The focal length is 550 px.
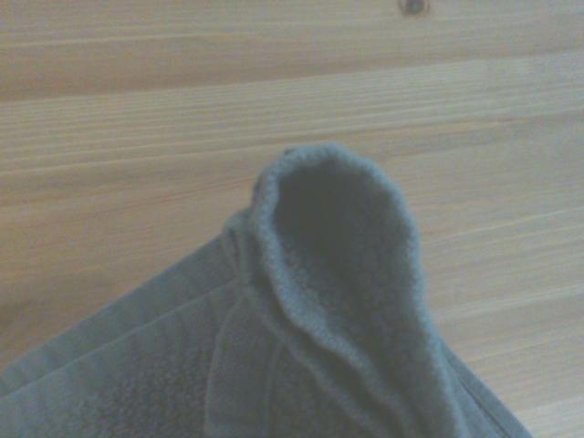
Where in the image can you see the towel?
(341,275)

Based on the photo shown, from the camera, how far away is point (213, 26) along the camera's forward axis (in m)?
0.319

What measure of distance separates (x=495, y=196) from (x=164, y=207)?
0.176m

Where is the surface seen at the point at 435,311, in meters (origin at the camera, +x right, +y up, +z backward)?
(0.071, -0.042, -0.270)

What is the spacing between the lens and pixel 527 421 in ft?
0.840

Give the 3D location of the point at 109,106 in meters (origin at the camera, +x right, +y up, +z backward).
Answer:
(-0.093, 0.062, -0.288)

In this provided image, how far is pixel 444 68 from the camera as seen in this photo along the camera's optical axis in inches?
13.10

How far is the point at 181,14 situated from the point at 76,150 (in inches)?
4.10

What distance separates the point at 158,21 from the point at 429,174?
17.4 centimetres

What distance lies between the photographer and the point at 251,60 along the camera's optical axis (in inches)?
12.35

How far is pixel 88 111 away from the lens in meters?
0.285

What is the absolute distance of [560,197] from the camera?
12.14 inches

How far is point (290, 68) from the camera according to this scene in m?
0.316

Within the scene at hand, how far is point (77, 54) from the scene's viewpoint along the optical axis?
0.976 ft

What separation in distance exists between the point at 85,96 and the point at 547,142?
0.258 metres
